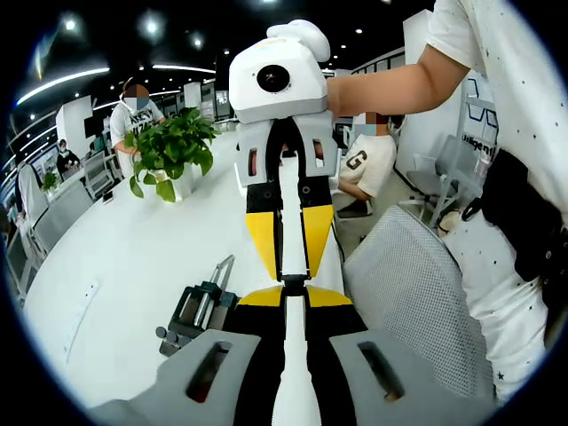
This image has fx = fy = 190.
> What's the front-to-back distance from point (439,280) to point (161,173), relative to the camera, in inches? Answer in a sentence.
The gap is 12.6 in.
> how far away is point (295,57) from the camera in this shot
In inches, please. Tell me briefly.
Looks like 3.8 in.
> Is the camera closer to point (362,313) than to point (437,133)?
yes
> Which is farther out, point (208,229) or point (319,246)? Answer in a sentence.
It would be point (208,229).
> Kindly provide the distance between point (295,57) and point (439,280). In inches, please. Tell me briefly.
Looks like 10.9 in.
